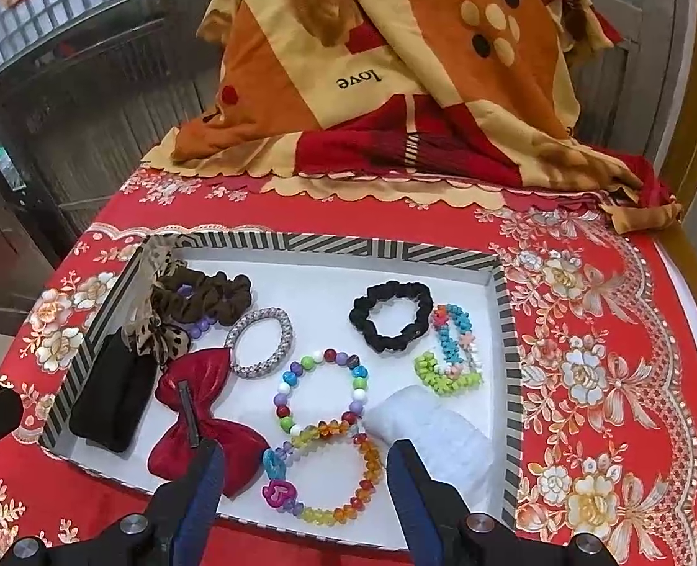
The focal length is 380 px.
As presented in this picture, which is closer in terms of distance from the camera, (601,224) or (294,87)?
(601,224)

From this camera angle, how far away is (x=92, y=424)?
0.22 metres

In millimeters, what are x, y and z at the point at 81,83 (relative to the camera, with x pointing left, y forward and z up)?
(585, 647, 508)

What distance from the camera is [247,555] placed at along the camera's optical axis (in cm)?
18.6

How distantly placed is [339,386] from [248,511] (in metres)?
0.11

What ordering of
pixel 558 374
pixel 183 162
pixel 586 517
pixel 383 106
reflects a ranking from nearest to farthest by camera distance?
pixel 586 517
pixel 558 374
pixel 383 106
pixel 183 162

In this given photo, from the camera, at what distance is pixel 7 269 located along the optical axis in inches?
44.18

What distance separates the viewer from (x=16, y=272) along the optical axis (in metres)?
1.12

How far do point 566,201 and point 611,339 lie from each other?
20.0cm

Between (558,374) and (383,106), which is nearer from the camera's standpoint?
(558,374)

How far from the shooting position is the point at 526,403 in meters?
0.26

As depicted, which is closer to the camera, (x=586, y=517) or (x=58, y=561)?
(x=58, y=561)

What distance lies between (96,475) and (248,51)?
0.54 metres

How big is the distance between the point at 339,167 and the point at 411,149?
88 millimetres

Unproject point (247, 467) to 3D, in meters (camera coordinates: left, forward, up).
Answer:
(0.063, 0.216, -0.116)

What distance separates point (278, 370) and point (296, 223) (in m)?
0.18

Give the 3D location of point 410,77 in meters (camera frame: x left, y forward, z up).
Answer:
(-0.090, 0.462, 0.280)

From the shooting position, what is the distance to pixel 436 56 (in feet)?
1.41

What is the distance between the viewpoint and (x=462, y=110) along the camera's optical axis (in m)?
0.44

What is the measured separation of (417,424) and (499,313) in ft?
0.41

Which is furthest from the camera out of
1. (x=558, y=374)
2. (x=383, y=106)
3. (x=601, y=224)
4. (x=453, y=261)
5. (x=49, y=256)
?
(x=49, y=256)

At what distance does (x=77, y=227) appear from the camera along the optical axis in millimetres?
1016

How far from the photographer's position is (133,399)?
0.24 metres
